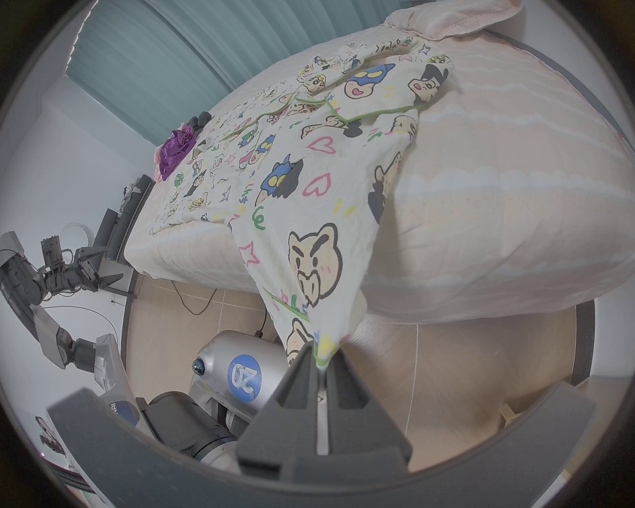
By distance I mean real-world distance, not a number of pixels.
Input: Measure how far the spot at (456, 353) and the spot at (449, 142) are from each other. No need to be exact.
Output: 48 cm
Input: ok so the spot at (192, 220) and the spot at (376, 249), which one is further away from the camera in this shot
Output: The spot at (192, 220)
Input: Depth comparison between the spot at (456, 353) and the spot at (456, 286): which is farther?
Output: The spot at (456, 353)
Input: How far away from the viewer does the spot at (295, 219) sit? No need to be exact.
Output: 10 cm
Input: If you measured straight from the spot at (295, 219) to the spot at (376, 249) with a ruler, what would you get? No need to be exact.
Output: 6 cm
